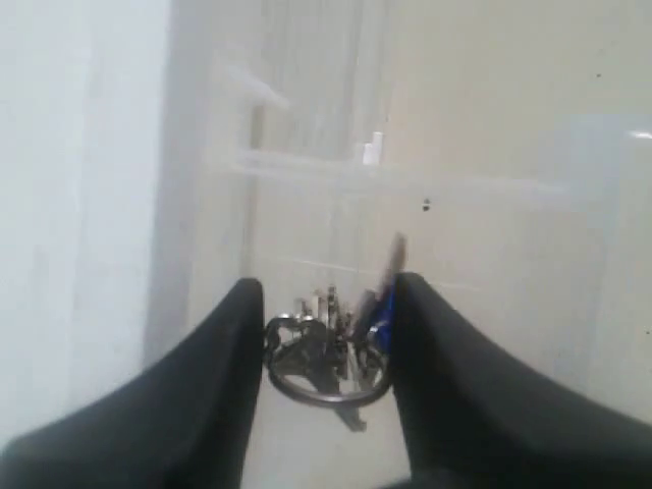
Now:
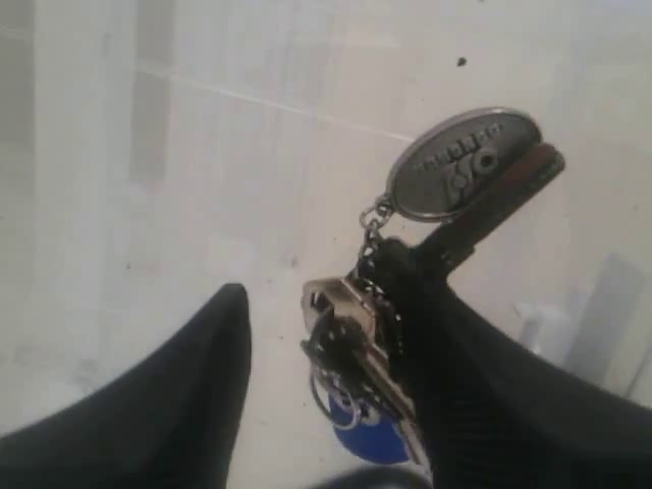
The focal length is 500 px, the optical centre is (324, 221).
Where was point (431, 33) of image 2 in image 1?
[444, 212]
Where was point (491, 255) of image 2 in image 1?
hidden
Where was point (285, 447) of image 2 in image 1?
out of view
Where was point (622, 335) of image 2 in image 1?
out of view
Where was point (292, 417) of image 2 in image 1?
out of view
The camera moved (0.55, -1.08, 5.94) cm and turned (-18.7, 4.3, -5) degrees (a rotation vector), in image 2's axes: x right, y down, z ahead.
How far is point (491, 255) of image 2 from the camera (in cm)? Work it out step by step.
In image 1: hidden, so can't triangulate
Estimated depth ~ 26.9 cm
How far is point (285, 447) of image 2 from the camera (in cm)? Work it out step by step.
In image 1: out of view, so can't triangulate
Estimated depth ~ 33.1 cm
